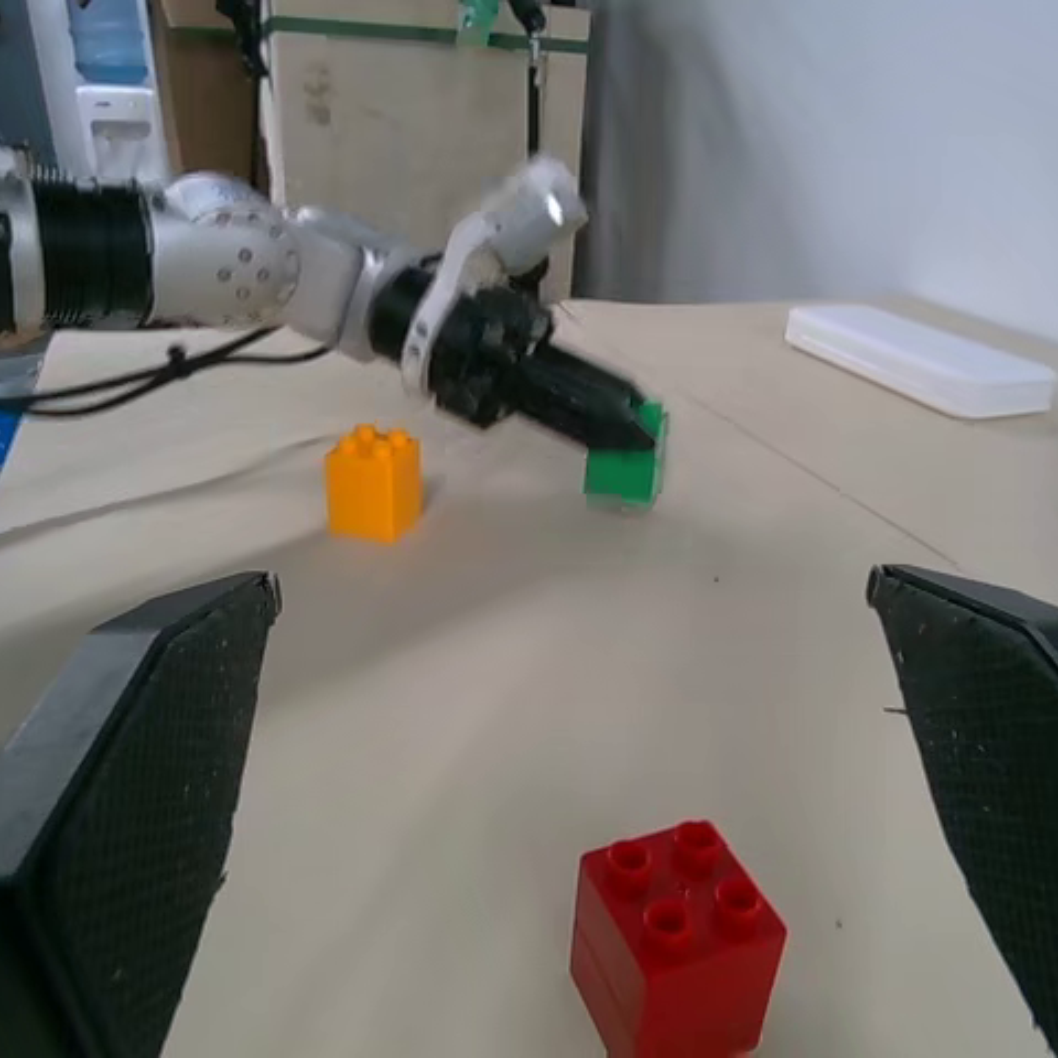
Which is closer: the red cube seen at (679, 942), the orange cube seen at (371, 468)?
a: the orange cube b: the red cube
b
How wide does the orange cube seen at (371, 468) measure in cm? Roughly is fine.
4 centimetres
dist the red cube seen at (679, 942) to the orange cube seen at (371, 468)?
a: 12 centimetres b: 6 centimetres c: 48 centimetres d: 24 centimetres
d
